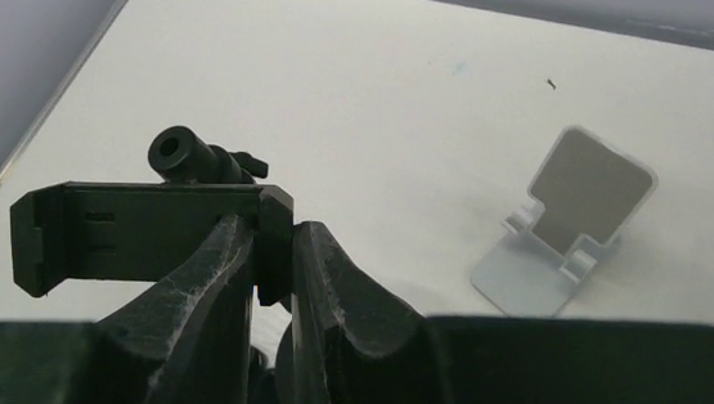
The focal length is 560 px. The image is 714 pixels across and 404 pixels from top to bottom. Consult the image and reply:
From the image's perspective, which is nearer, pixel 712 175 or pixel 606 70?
pixel 712 175

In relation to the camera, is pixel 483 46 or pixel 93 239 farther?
pixel 483 46

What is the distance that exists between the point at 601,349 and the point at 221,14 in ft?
2.223

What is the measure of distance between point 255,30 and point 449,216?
315mm

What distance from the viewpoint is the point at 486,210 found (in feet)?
1.636

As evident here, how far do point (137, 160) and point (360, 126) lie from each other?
24.7 cm

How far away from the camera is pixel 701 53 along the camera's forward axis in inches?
20.63

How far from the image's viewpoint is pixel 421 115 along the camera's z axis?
546 mm

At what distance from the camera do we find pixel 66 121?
62.1 centimetres

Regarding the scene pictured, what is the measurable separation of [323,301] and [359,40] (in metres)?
0.539

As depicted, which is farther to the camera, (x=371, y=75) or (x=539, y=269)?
(x=371, y=75)

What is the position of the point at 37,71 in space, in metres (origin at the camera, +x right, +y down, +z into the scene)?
(-0.417, -0.170, 0.667)

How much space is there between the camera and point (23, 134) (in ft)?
2.221

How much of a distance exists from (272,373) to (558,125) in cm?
33.1

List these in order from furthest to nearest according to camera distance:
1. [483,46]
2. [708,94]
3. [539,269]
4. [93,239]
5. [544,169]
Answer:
[483,46], [708,94], [539,269], [544,169], [93,239]

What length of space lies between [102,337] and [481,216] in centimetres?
48.0

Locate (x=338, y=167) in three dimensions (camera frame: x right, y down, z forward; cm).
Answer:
(-1.9, -3.3, 53.7)

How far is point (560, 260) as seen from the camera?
0.466m

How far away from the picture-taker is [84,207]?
0.140m

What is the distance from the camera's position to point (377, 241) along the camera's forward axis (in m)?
0.503

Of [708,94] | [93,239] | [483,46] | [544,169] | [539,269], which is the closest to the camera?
[93,239]

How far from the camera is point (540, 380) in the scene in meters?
0.034

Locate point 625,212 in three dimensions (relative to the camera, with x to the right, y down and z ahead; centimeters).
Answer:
(17.1, 0.6, 38.2)
